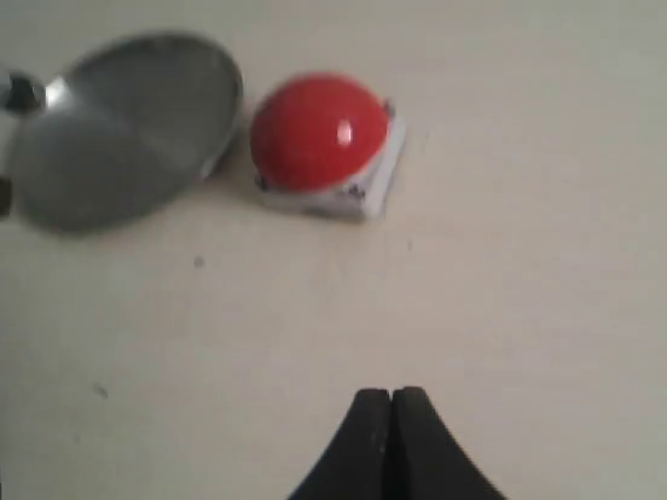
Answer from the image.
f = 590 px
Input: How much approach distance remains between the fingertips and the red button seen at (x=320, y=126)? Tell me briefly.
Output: 25.9 cm forward.
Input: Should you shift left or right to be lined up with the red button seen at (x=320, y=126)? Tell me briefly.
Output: The red button seen at (x=320, y=126)? left.
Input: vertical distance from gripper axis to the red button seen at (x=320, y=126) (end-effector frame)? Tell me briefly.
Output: Around 2.8 cm up, I think.
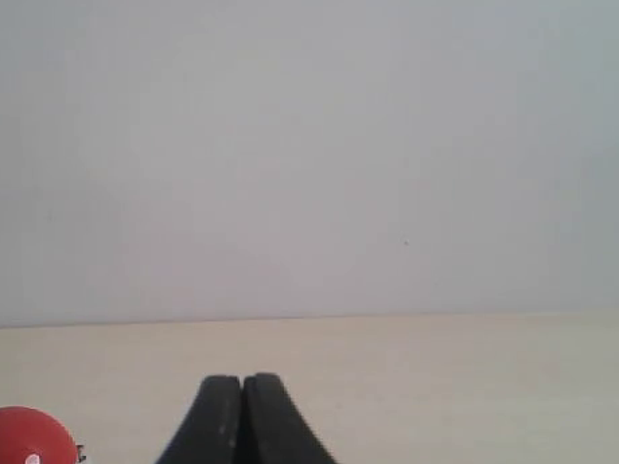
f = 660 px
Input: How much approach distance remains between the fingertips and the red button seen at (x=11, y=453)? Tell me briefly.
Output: 23.5 cm forward.
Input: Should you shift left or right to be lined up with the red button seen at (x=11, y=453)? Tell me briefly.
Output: The red button seen at (x=11, y=453)? left.
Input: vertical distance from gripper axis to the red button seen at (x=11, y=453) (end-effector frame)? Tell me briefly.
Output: Around 19.0 cm down, I think.
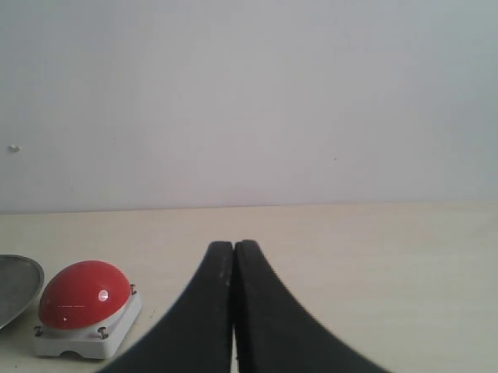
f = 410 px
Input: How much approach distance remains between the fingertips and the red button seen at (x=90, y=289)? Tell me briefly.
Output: 23.5 cm forward.
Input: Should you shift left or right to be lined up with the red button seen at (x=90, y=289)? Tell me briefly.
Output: The red button seen at (x=90, y=289)? left.
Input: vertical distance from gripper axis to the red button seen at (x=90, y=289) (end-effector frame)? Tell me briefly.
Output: Around 19.0 cm down, I think.
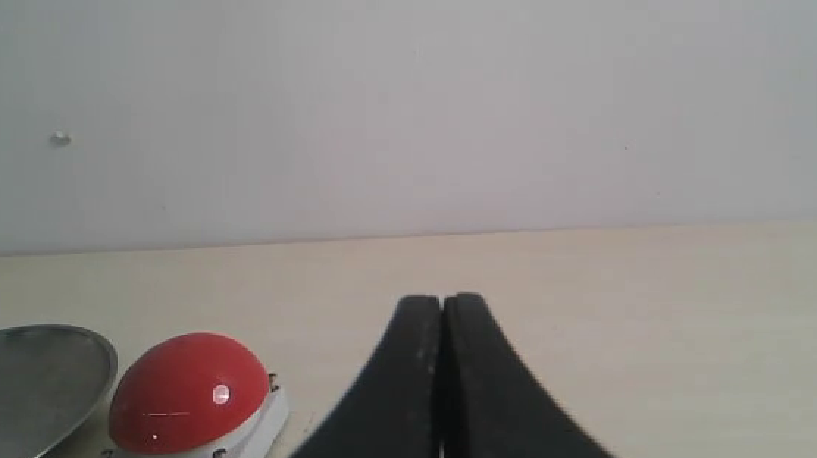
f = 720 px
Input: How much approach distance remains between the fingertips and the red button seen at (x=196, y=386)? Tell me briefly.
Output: 23.3 cm forward.
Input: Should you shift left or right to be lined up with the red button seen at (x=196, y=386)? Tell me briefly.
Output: The red button seen at (x=196, y=386)? left.
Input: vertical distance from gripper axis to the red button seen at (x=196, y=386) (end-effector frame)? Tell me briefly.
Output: Around 19.3 cm down, I think.
